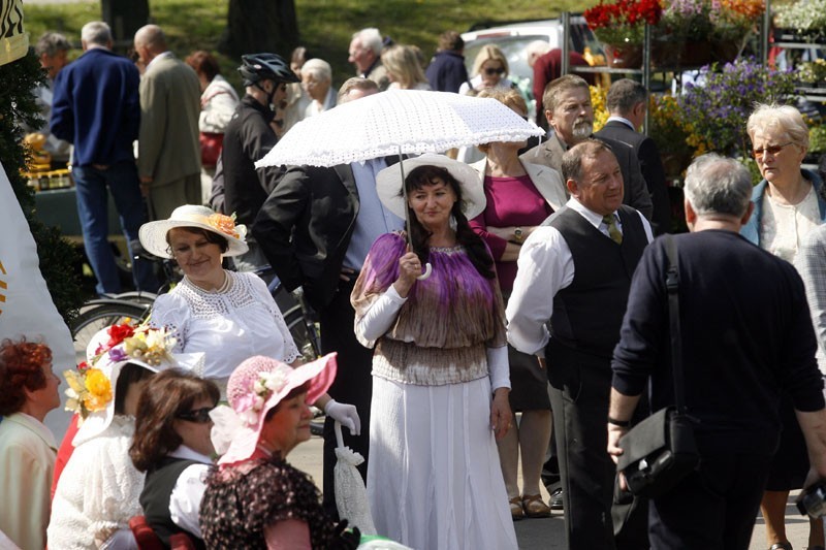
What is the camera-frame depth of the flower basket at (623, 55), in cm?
2021.9
